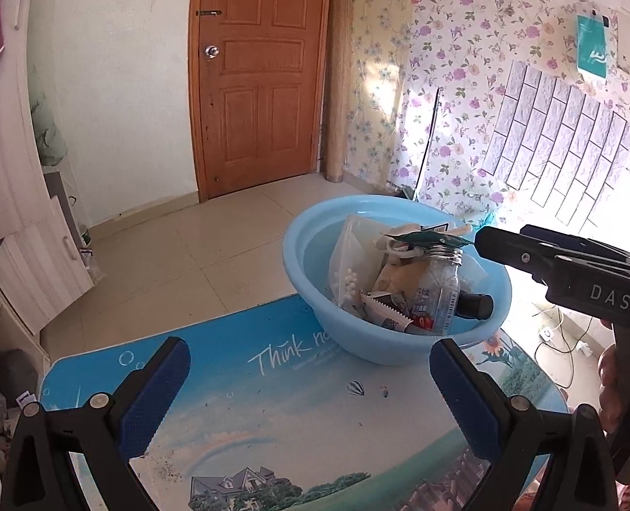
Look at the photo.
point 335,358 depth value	28.6 cm
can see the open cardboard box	No
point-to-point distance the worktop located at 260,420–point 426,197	151.5 cm
